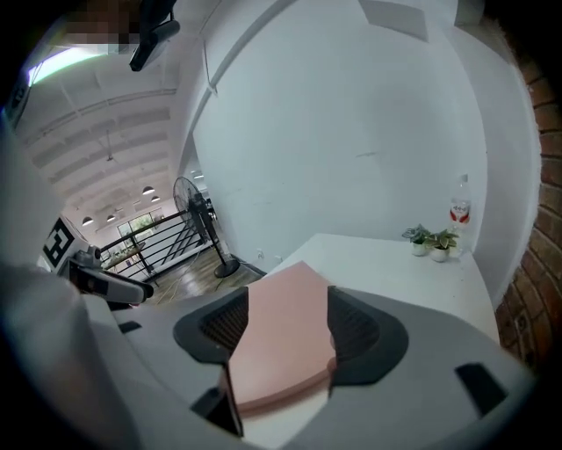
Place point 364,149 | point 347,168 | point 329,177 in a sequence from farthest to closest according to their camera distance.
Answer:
1. point 329,177
2. point 347,168
3. point 364,149

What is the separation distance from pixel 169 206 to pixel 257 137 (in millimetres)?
5606

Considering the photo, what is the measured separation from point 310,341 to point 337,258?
29.1cm

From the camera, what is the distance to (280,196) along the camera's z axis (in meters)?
0.827

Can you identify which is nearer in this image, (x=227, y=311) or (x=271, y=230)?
(x=227, y=311)

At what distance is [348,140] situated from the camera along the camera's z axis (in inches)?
17.49

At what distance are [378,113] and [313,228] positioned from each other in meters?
0.608

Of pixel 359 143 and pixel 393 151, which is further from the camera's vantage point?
pixel 359 143

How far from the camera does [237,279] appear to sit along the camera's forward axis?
5.299ft

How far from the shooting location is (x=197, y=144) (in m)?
1.539

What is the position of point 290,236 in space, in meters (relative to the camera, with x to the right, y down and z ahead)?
(0.053, 0.093, 0.913)

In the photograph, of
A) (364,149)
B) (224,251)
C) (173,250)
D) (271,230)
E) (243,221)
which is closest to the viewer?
(364,149)

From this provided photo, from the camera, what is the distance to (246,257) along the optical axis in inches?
66.43

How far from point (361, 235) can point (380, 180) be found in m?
0.256

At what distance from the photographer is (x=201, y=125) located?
49.67 inches

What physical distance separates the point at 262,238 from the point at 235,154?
0.763 meters

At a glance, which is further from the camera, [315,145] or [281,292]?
[315,145]

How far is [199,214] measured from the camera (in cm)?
158.7

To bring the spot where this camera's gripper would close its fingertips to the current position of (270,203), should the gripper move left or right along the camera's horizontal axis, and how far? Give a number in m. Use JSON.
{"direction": "left", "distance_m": 0.074}

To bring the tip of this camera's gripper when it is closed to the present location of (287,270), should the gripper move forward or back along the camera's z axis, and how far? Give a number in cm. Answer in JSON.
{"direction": "forward", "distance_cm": 22.3}

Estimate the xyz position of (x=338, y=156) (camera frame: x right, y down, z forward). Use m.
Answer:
(0.233, -0.281, 0.498)

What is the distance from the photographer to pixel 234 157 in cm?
101.7

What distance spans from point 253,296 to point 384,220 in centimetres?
53.9

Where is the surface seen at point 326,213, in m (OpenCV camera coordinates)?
(0.218, -0.051, 0.647)

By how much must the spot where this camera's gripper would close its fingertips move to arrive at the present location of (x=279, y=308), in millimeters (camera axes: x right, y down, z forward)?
(2, 107, 118)

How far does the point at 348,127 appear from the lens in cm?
42.3

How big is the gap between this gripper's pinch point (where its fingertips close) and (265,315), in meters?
0.162
